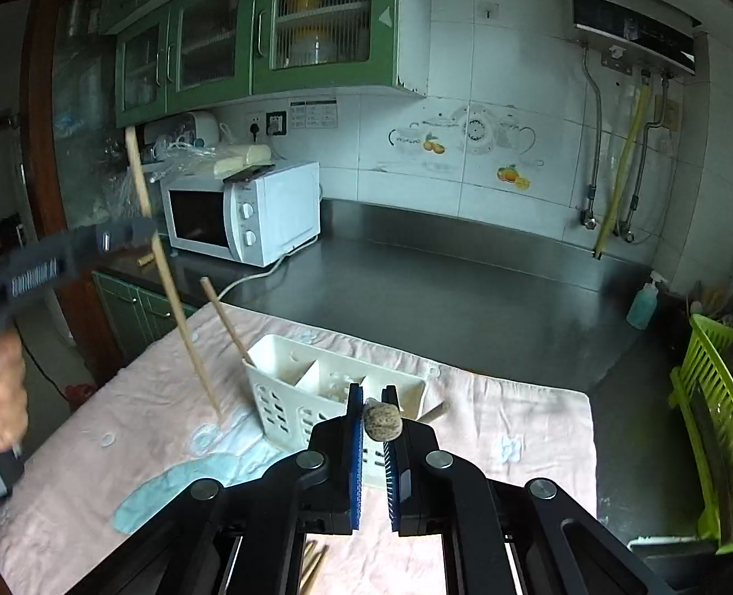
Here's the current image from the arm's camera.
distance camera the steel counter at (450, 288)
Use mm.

838 millimeters

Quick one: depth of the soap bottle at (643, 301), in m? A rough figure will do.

0.69 meters

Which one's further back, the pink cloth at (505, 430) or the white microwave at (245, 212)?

The white microwave

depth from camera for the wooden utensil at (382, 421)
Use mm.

94 millimeters

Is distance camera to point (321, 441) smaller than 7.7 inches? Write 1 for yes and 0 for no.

1

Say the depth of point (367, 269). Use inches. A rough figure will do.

36 inches

